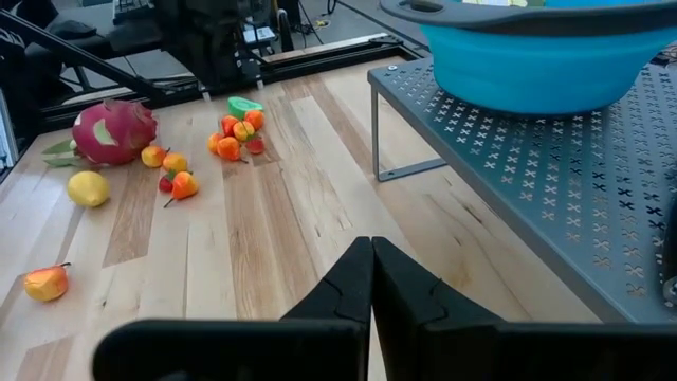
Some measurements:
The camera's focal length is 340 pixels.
From the camera, pixel 366,84 is more distant than pixel 373,255 by 57.2 cm.
The estimated depth of pixel 322,270 from the camera is 32.9 cm.
From the viewpoint of this photo, pixel 316,108 is 59.9 cm away.
Pixel 559,284 sits 29.2 cm from the camera.
The distance between the lens and pixel 416,183 is 41.6 cm.
The distance between the lens and pixel 542,302 is 28.1 cm.
